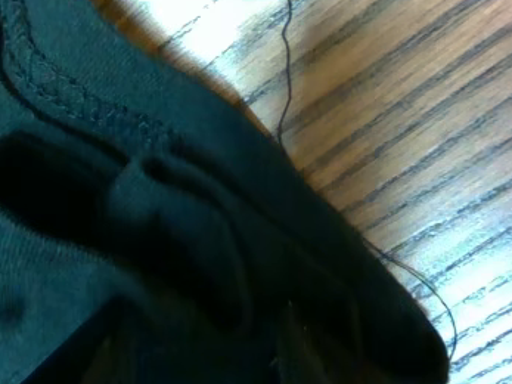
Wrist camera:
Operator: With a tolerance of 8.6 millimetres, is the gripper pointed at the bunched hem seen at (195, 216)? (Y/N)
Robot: N
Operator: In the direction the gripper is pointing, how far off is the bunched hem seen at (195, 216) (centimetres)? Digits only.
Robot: 0.6
